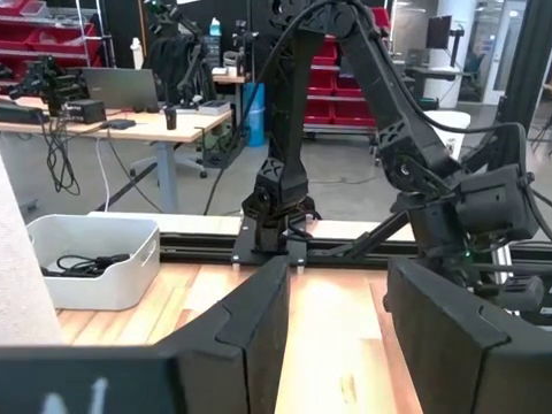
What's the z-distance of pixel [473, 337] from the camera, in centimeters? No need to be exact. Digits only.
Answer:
6
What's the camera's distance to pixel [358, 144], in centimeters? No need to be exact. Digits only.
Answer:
443
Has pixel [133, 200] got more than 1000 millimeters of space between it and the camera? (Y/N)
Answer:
Y
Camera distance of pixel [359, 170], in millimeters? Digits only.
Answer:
3589
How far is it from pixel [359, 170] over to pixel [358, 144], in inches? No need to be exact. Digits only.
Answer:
37
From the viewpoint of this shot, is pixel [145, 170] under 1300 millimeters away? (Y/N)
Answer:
N
